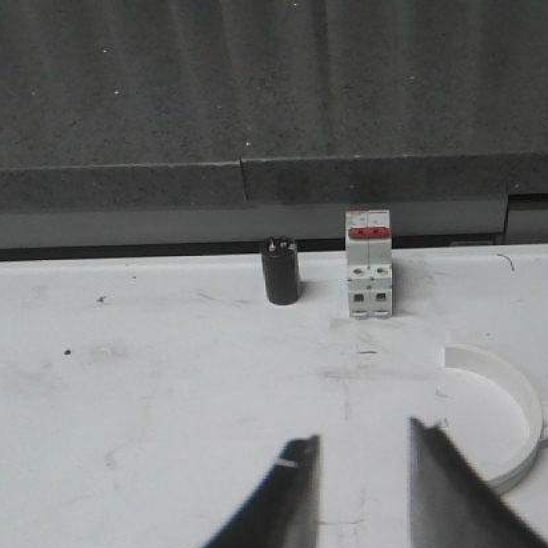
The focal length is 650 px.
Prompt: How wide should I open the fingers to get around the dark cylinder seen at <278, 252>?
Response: ~28 mm

